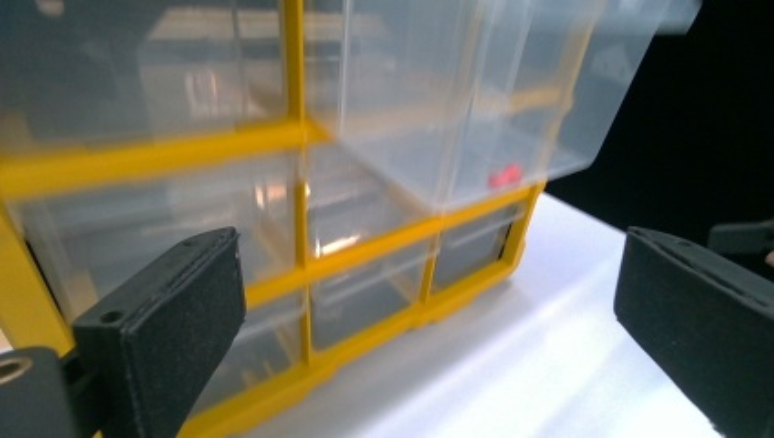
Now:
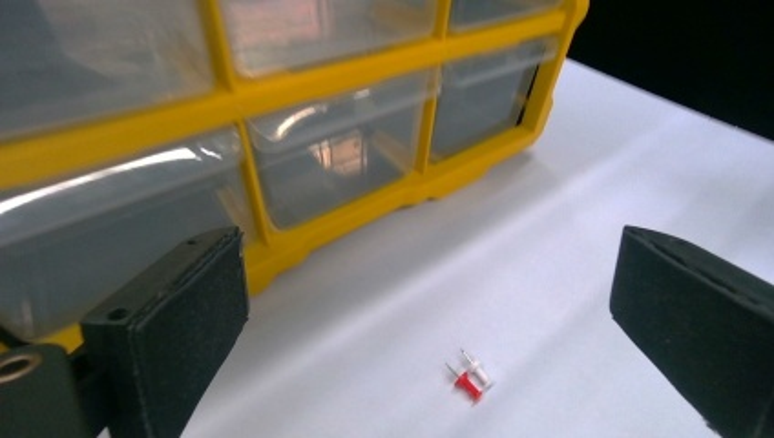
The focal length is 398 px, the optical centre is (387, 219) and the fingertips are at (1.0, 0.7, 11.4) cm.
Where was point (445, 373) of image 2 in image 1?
out of view
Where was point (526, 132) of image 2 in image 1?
[506, 265]
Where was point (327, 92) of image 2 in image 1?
[364, 261]
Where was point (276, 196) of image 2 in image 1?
[318, 328]
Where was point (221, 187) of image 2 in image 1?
[283, 326]
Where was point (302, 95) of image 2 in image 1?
[347, 264]
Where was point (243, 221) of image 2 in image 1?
[291, 347]
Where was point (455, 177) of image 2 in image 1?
[450, 305]
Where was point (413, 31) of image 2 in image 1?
[422, 215]
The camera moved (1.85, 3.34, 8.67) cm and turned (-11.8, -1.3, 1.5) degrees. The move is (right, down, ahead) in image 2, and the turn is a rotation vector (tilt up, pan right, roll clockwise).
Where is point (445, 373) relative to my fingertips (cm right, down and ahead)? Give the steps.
In image 1: out of view, so can't triangulate
Depth ≈ 20.8 cm
Right of the camera = (x - centre x) · depth / focal length = (445 - 387) · 20.8 / 398 = 3.0 cm
Down from the camera = (y - centre y) · depth / focal length = (373 - 219) · 20.8 / 398 = 8.0 cm
Offset = (right, down, depth) - fingertips = (3.0, 8.0, 20.8) - (1.0, 0.7, 11.4) = (2.0, 7.3, 9.4) cm
Would closing now pinch that exact spot? no
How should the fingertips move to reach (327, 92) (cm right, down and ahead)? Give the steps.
In image 1: (364, 261)
Lens distortion: small
Without the rotation = (364, 261) rotated by (11.8, 1.3, -1.5) degrees = (373, 179)
Parallax in y = 179 - 92 = 87 px
Pixels from centre = 179 - 219 = -40 px
Depth = (focal length · move down - pixels from centre · move ahead) / parallax = (398 · 3.34 - (-40) · 8.67) / 87 = (1329.32 - (-346.8)) / 87 = 1676.12 / 87 = 19.3 cm
Right of the camera = (x - centre x) · depth / focal length = (327 - 387) · 19.3 / 398 = -2.9 cm
Down from the camera = (y - centre y) · depth / focal length = (92 - 219) · 19.3 / 398 = -6.2 cm
Offset = (right, down, depth) - fingertips = (-2.9, -6.2, 19.3) - (1.0, 0.7, 11.4) = (-3.9, -6.9, 7.9) cm
Would closing now pinch that exact spot? no
